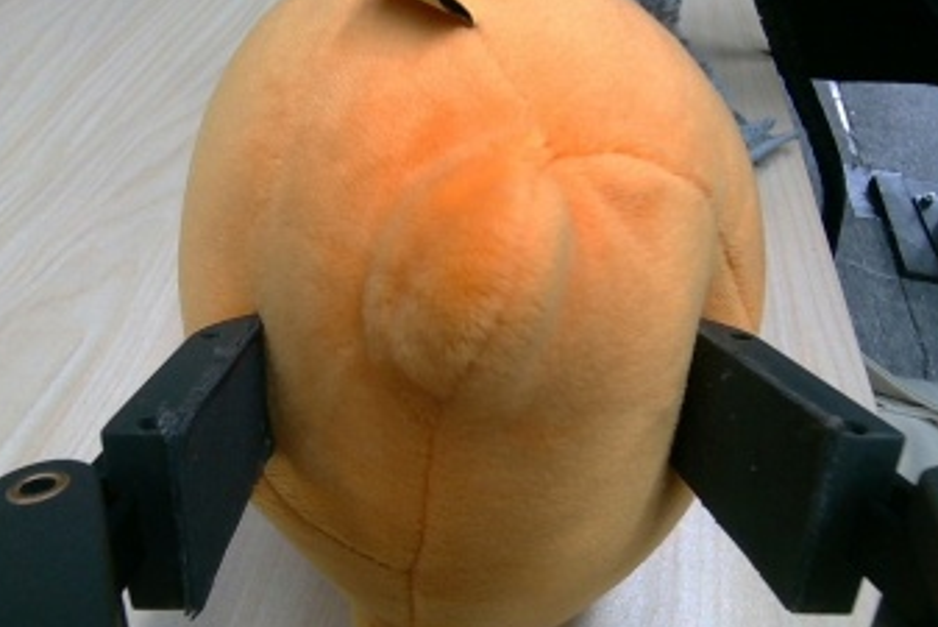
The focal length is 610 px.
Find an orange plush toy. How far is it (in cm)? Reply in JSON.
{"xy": [471, 215], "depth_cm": 6.9}
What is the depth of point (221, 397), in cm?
7.3
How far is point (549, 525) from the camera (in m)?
0.079
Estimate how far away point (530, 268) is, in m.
0.067
